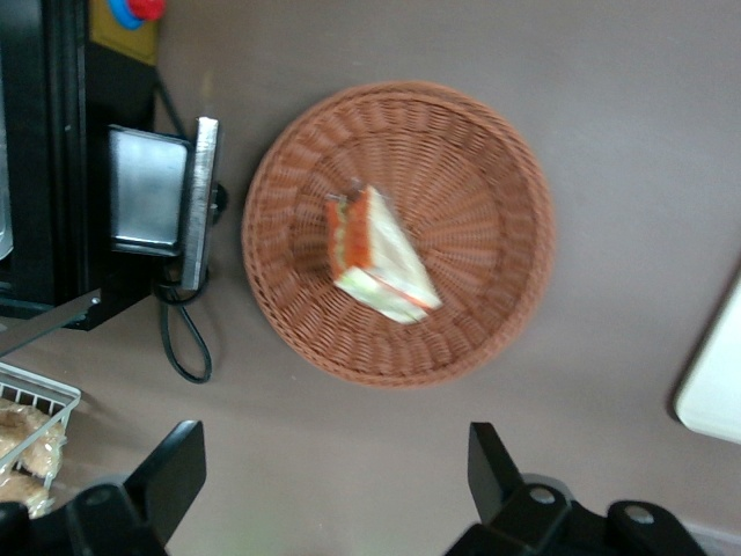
What's the image-vertical offset of the basket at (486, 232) from the gripper's line in the wrist camera? Tell me briefly.
Answer:
2.2 inches up in the wrist view.
What's the image-vertical offset of the sandwich from the gripper's line in the wrist camera? Tell me briefly.
Answer:
1.6 inches up in the wrist view.
How far to the side of the end effector does the sandwich lie? Tell me briefly.
Answer:
Roughly 0.6 inches to the right.
